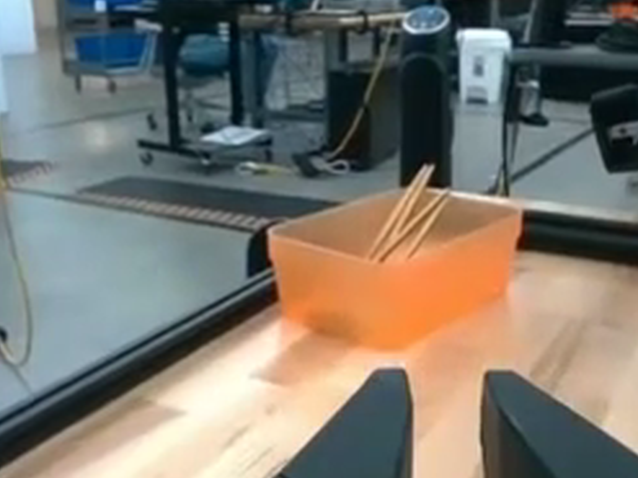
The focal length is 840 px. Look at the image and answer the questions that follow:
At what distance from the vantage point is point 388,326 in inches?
22.34

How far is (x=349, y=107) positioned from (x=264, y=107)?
2.596 feet

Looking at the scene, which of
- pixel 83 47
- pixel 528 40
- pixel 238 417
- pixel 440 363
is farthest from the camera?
pixel 83 47

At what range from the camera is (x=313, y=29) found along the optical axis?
4781 mm

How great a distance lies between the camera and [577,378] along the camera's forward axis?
52.7 centimetres

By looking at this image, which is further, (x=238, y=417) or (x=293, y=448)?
(x=238, y=417)

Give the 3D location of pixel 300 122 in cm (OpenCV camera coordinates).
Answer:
(-10.3, -72.2, 525.5)

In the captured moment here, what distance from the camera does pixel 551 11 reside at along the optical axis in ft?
3.783

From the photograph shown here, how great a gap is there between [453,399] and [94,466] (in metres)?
0.212

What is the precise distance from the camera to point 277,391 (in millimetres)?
522

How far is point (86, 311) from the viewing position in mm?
2914

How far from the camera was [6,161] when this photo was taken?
495.7 cm

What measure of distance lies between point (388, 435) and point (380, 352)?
0.495 meters

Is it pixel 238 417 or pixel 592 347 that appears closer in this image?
pixel 238 417

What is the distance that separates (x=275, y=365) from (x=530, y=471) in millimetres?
486

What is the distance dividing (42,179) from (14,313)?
189.1cm

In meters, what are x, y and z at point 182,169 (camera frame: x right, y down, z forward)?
(-0.758, -0.389, 4.762)

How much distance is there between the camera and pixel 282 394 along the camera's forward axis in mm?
518

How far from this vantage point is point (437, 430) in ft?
1.548

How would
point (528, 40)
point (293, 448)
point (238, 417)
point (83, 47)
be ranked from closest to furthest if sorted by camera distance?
1. point (293, 448)
2. point (238, 417)
3. point (528, 40)
4. point (83, 47)

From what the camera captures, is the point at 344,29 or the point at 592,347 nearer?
the point at 592,347

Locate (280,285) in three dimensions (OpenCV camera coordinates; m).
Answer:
(-0.028, 0.035, 0.625)

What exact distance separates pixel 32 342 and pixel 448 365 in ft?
7.688
